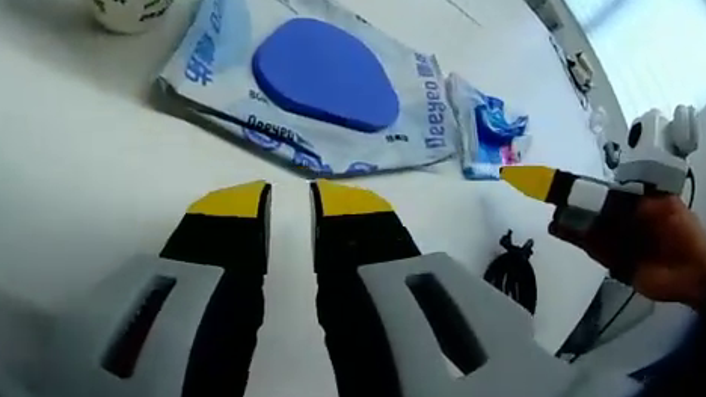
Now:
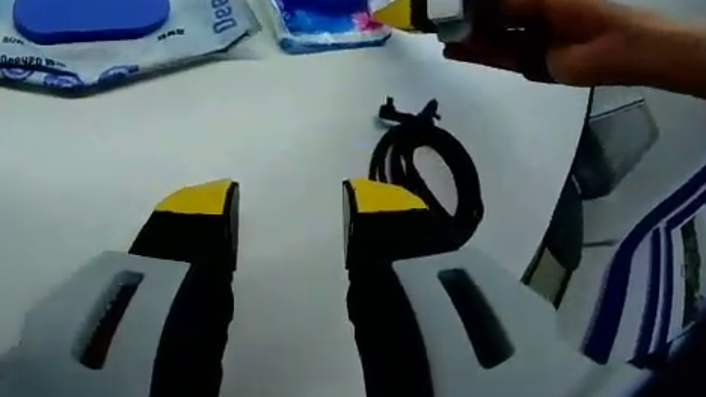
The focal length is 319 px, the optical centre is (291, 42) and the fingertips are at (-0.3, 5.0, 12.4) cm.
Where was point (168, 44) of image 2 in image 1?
[396, 149]
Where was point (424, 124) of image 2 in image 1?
[525, 258]
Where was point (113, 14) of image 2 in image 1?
[354, 102]
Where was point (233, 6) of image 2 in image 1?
[445, 128]
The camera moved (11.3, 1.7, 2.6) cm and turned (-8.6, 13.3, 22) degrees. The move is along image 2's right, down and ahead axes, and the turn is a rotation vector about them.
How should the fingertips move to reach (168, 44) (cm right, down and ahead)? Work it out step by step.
Same point in image 1: (396, 149)
Lens distortion: too large to triangulate
Depth by eye ≈ 18.7 cm
Right of the camera ≈ -7.6 cm
Down from the camera ≈ 0.1 cm
Offset = (right, down, depth) − fingertips = (-7.6, 0.1, 18.7) − (-0.3, 5.0, 12.4) = (-7.3, -4.9, 6.3) cm
Between the fingers? no
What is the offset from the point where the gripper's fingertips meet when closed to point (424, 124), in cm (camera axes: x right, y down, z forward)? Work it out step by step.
Same point in image 1: (525, 258)
Lens distortion: too large to triangulate
Depth by eye ≈ 22.5 cm
Right of the camera ≈ 10.2 cm
Down from the camera ≈ 6.3 cm
Offset = (right, down, depth) − fingertips = (10.2, 6.3, 22.5) − (-0.3, 5.0, 12.4) = (10.5, 1.3, 10.1) cm
Between the fingers? no
